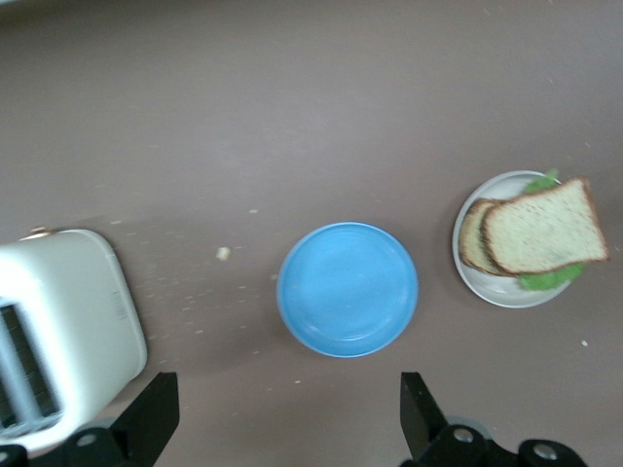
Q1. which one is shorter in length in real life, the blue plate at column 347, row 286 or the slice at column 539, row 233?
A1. the slice

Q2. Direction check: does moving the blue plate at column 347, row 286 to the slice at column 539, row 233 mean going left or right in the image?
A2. right

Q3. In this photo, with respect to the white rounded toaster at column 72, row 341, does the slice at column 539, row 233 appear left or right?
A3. right

